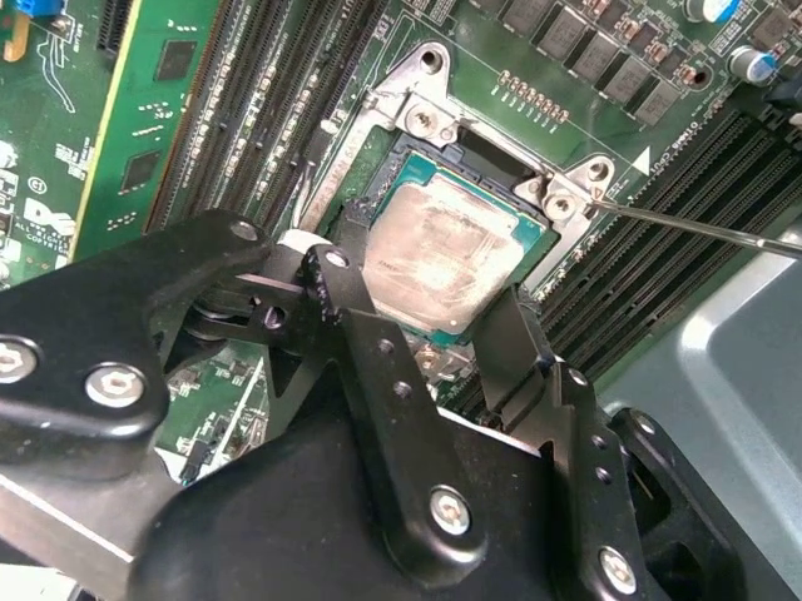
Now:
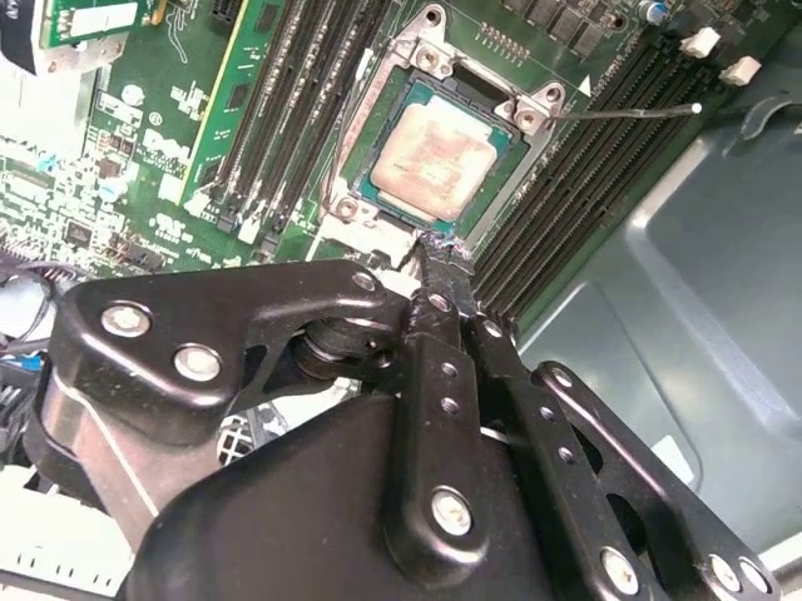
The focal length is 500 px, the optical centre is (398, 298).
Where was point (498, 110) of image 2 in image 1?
[519, 190]
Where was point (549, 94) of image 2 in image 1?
[592, 171]
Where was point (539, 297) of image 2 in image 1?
hidden
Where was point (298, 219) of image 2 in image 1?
hidden
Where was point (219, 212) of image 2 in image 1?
hidden
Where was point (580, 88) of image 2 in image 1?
[636, 163]
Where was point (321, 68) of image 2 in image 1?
[267, 127]
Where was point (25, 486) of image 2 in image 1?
out of view
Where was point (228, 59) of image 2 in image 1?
[108, 127]
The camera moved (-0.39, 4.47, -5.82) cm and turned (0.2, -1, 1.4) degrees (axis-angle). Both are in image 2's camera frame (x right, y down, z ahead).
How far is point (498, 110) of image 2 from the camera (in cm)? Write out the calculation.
In image 1: (519, 190)
Lens distortion: small
With the camera's turn undone = (519, 190) rotated by (-0.2, 1, -1.4) degrees = (526, 188)
Parallax in y = 188 − 110 = 78 px
Pixels from centre = 188 − 298 = -110 px
Depth = (focal length × move down − pixels from centre × move ahead) / parallax = (500 × 4.47 − (-110) × (-5.82)) / 78 = (2235 − 640.2) / 78 = 1594.8 / 78 = 20.4 cm
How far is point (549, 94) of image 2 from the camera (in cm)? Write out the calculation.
In image 1: (592, 171)
Lens distortion: small
With the camera's turn undone = (592, 171) rotated by (-0.2, 1, -1.4) degrees = (599, 167)
Parallax in y = 167 − 94 = 73 px
Pixels from centre = 167 − 298 = -131 px
Depth = (focal length × move down − pixels from centre × move ahead) / parallax = (500 × 4.47 − (-131) × (-5.82)) / 73 = (2235 − 762.42) / 73 = 1472.58 / 73 = 20.2 cm
